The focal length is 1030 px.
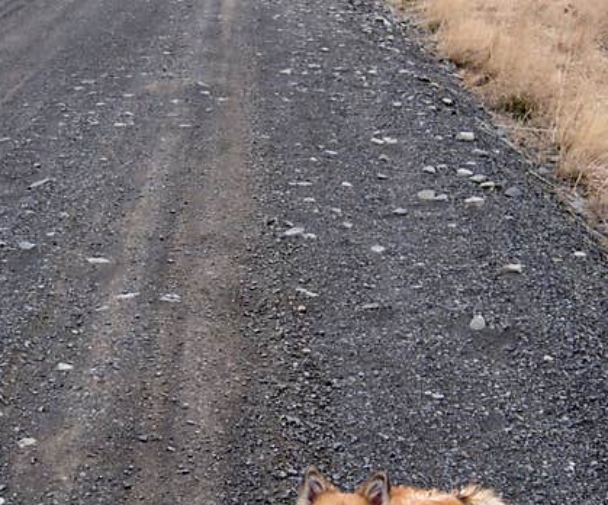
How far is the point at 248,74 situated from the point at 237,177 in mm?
3402

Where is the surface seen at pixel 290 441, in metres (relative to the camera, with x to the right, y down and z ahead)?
(-0.07, 0.99, 5.38)

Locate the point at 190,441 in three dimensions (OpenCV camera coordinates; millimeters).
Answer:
(-591, 996, 5347)

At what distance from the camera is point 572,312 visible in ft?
22.7

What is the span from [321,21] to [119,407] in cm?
1019

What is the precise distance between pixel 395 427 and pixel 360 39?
29.7 ft

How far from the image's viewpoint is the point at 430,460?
17.3 ft

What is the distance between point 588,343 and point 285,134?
4.47 m

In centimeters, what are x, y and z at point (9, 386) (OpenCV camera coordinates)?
(-171, 78, 583)

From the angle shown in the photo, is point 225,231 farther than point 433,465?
Yes

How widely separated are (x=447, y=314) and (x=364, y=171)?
2.69 meters

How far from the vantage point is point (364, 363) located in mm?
6170

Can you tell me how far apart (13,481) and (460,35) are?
9.86 metres

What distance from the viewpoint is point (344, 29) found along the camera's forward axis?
1440 centimetres

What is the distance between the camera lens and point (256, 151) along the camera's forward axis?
31.9 ft

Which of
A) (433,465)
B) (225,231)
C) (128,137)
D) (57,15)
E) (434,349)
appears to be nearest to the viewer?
(433,465)

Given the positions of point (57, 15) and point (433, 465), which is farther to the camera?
point (57, 15)

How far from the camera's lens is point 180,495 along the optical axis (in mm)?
4918

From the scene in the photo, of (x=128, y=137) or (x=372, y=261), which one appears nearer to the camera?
(x=372, y=261)

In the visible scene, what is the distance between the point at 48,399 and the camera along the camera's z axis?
572cm

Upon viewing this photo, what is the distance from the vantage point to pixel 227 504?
192 inches

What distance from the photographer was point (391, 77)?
12.1m

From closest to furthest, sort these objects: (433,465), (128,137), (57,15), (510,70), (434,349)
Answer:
(433,465)
(434,349)
(128,137)
(510,70)
(57,15)
